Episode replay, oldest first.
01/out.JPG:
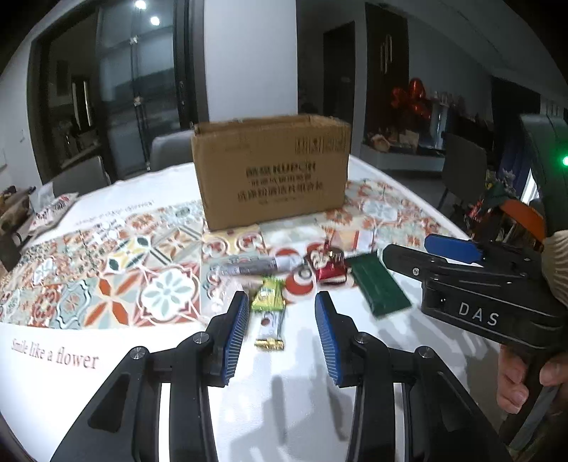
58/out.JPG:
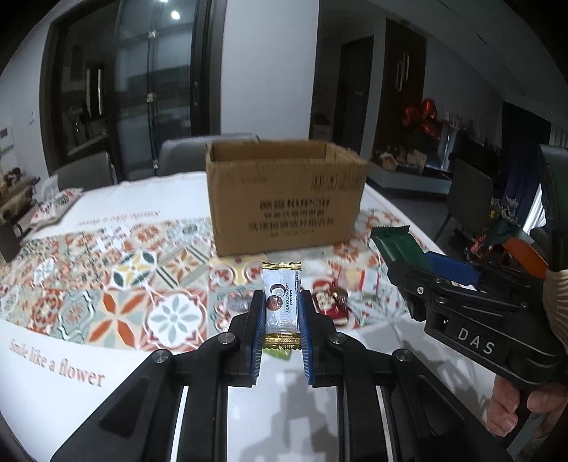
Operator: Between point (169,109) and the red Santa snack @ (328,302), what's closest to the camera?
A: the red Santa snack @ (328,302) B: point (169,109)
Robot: A
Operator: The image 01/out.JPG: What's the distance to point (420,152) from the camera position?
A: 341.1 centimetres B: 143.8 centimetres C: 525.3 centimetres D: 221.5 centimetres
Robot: D
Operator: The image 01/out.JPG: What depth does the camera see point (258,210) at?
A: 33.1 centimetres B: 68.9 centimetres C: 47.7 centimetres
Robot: A
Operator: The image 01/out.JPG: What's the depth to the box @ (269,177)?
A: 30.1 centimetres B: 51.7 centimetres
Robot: A
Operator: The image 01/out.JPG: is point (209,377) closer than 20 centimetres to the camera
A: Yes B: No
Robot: A
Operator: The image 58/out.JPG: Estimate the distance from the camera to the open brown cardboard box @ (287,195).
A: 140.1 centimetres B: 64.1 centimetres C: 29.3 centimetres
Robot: C
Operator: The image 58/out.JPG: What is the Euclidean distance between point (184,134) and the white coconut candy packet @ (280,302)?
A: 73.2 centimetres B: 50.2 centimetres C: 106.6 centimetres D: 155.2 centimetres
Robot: D
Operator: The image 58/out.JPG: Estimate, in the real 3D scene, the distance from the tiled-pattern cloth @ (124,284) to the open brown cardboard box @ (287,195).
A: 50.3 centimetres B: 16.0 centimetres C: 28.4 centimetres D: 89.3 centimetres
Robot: C
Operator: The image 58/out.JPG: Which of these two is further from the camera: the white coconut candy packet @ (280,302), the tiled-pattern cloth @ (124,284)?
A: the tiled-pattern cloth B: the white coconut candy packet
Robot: A
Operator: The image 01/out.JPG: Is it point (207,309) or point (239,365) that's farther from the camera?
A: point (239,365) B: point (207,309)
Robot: B
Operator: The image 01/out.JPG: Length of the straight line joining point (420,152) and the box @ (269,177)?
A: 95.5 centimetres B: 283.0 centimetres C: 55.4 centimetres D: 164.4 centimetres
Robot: B
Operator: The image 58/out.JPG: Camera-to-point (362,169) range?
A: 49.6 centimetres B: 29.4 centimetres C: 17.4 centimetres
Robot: B
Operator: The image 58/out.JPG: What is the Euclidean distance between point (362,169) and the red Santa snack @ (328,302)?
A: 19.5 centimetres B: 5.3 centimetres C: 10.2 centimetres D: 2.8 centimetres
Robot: A
